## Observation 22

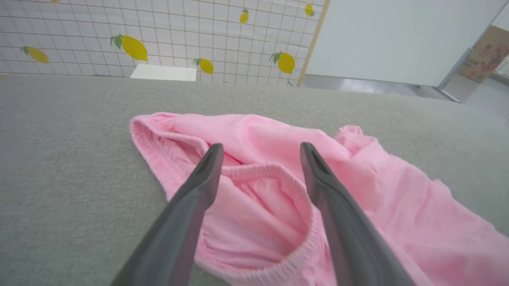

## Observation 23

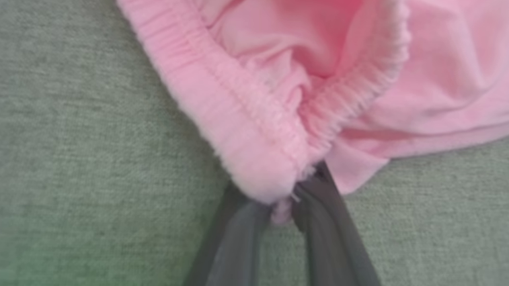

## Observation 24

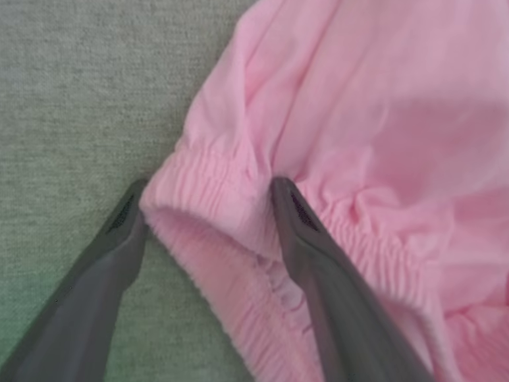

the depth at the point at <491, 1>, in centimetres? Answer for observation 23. The point at <491, 1> appears at a camera distance of 11.4 cm.
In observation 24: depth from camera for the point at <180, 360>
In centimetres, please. The point at <180, 360> appears at a camera distance of 9.8 cm.
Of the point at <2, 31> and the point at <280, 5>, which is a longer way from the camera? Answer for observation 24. Of the point at <2, 31> and the point at <280, 5>, the more remote from the camera is the point at <280, 5>.
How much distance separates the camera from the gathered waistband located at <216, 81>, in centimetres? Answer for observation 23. The scene depth at the gathered waistband located at <216, 81> is 8.6 cm.
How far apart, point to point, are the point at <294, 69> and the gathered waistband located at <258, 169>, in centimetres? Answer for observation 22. Going straight from the point at <294, 69> to the gathered waistband located at <258, 169> covers 79.8 cm.
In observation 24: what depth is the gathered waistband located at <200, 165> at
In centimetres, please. The gathered waistband located at <200, 165> appears at a camera distance of 8.8 cm.
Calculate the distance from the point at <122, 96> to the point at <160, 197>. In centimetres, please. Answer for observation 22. distance from the point at <122, 96> to the point at <160, 197> is roughly 16.9 cm
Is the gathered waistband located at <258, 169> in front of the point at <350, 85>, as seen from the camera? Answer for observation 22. Yes
